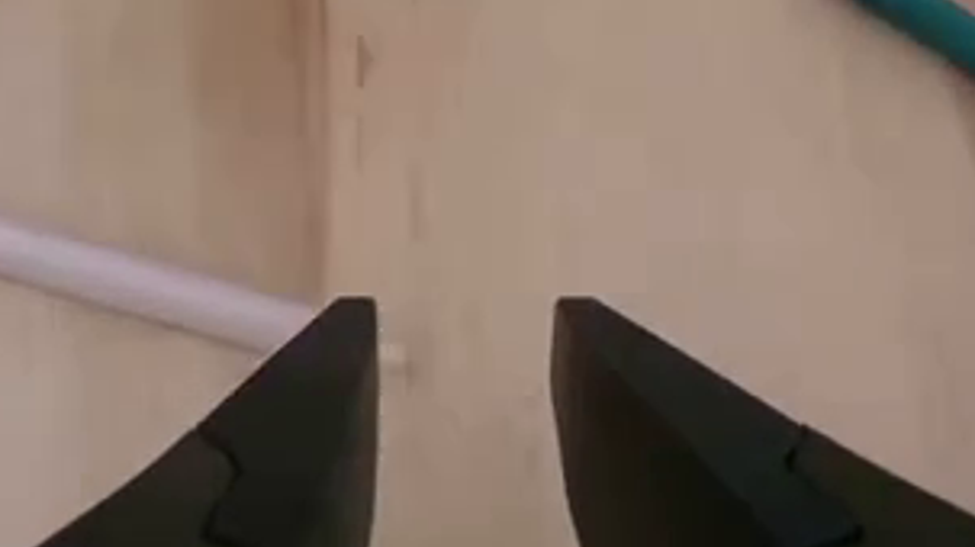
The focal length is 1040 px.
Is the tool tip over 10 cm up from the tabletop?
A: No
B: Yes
A
